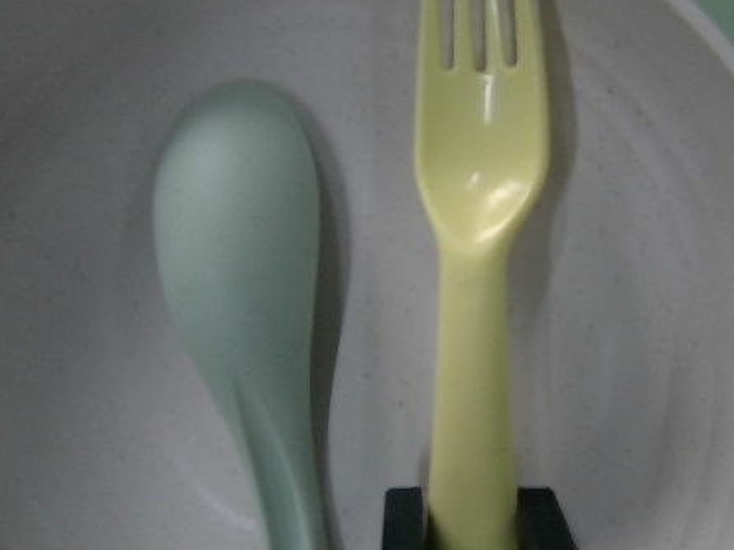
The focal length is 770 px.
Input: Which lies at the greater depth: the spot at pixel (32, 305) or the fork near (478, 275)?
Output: the spot at pixel (32, 305)
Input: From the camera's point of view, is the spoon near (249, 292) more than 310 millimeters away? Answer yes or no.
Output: no
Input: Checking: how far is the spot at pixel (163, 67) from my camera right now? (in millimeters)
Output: about 161 millimeters
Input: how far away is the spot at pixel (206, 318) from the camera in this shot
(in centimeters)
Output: about 15.3 centimeters
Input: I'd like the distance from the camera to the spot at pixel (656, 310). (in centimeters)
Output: about 14.7 centimeters
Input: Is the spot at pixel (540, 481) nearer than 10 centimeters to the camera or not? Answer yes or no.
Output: no
